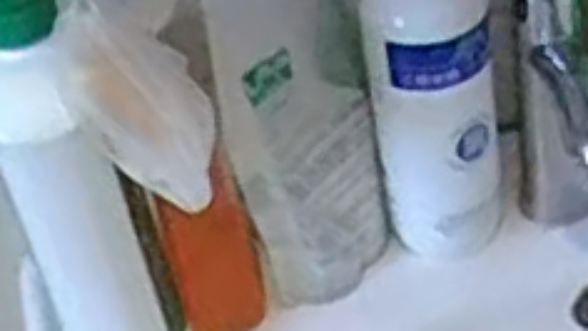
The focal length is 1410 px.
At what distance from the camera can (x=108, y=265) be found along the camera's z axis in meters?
0.697

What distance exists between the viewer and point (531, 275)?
0.808m

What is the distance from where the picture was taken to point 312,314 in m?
0.793

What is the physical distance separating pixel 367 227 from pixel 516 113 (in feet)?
0.372

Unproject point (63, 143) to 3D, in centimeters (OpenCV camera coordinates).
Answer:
(-9.9, -1.0, 62.4)

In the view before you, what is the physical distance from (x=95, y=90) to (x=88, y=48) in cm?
1.9

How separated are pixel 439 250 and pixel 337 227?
67 mm

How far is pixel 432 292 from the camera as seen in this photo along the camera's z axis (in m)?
0.812

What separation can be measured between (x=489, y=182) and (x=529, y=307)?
0.279ft

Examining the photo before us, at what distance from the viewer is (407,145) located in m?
0.762

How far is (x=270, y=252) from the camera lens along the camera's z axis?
0.768 metres

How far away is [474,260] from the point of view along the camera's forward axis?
2.642ft

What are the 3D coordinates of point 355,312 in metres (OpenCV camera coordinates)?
(0.035, 0.084, 0.803)

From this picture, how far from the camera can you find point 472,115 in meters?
0.741

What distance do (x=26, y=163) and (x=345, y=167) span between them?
0.203 meters

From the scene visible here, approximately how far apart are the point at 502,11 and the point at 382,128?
0.304 feet

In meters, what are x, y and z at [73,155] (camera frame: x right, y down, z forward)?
(-0.096, -0.005, 0.633)

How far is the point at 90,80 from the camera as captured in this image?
0.603 metres
